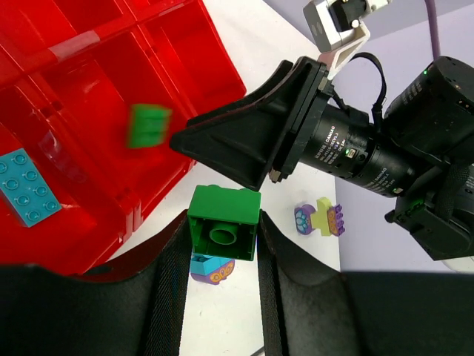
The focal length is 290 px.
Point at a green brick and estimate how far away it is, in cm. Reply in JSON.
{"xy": [223, 214], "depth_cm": 12.2}
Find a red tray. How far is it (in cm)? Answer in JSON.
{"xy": [81, 40], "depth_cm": 23.1}
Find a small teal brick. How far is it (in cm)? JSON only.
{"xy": [24, 187], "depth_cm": 24.8}
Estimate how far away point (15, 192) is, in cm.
24.3
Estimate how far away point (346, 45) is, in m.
0.220
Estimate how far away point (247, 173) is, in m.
0.217
